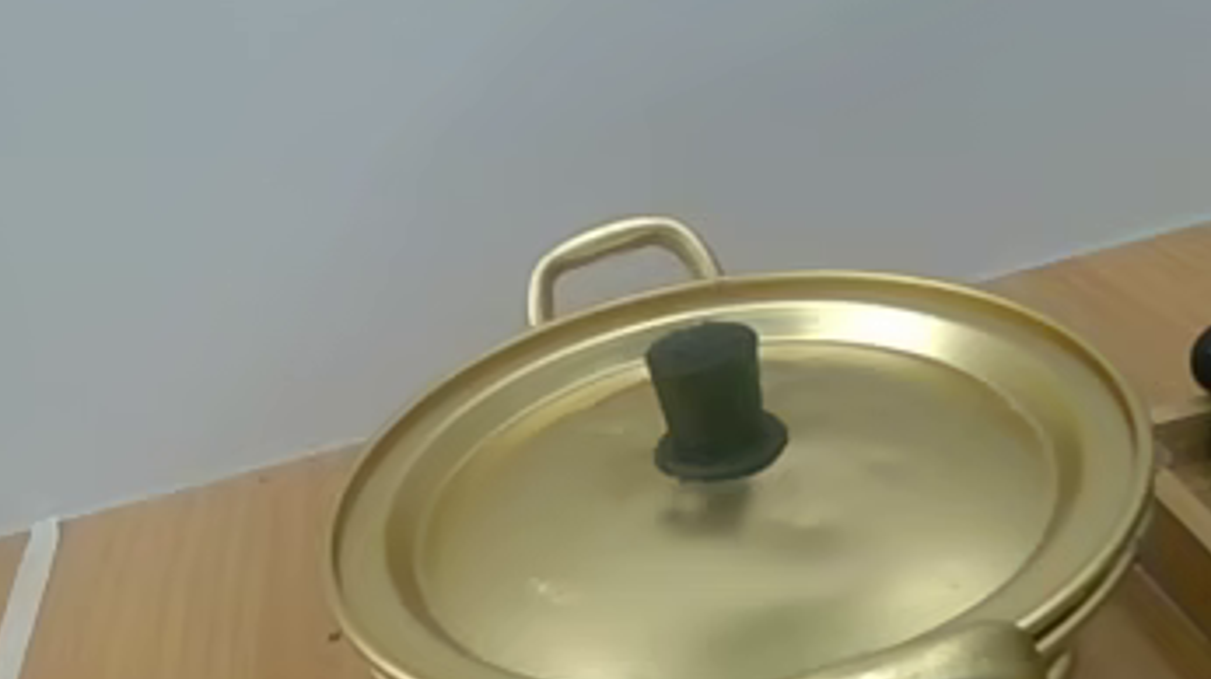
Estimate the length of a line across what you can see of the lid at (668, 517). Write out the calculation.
Actual span: about 16.7 cm
Endpoints: (345, 623), (1114, 372)
Span in the image = sqrt((1114 - 345)^2 + (623 - 372)^2) = 809 px
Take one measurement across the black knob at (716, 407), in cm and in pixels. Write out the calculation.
Actual span: about 3.2 cm
Endpoints: (707, 322), (724, 479)
Span in the image = sqrt((724 - 707)^2 + (479 - 322)^2) = 158 px
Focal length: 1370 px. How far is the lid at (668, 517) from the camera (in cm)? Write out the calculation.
Depth = focal length * actual span / span in the image = 1370 * 16.7 / 809 = 28.3 cm
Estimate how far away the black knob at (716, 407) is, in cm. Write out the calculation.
Depth = focal length * actual span / span in the image = 1370 * 3.2 / 158 = 27.7 cm
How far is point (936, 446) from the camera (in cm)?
27.7
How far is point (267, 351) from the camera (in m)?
0.468
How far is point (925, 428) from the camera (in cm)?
28.2
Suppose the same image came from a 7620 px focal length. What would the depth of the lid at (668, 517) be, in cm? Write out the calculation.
Depth = focal length * actual span / span in the image = 7620 * 16.7 / 809 = 157.3 cm
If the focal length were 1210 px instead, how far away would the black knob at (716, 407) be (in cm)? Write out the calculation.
Depth = focal length * actual span / span in the image = 1210 * 3.2 / 158 = 24.5 cm
